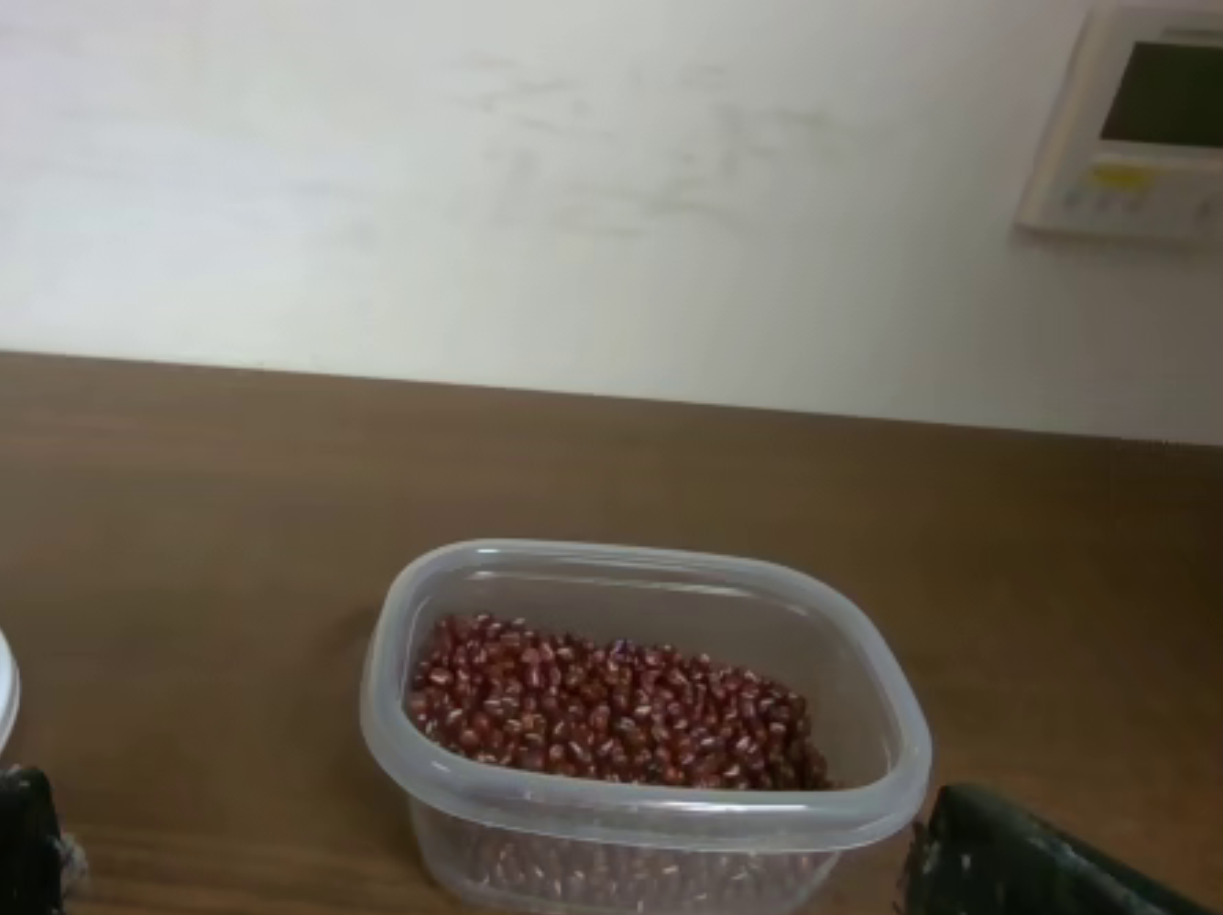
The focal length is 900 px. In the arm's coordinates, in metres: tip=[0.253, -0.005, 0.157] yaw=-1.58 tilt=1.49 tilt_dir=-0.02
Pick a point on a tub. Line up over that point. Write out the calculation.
Tub: at (644, 800)
Where the gripper would land: below the image
Offset right in the image ≈ 0.042 m
Offset up in the image ≈ 0.090 m
Image right, in the arm's axes = (cos(yaw), sin(yaw)) = (cos(-1.58), sin(-1.58)) = (-0.009, -1.000)
Image up, in the arm's axes = (-sin(yaw), cos(yaw)) = (1.000, -0.009)
Move = offset right · image right + offset up · image up = 0.042 · (-0.009, -1.000) + 0.090 · (1.000, -0.009) = (0.090, -0.043) m
New position = tip + move = (0.253, -0.005) + (0.090, -0.043) = (0.343, -0.048) m
Distance to move = √(0.090² + (-0.043)²) = 0.100 m
Lined up before moving (within 0.02 m)? 0.100 ≥ 0.02, so no
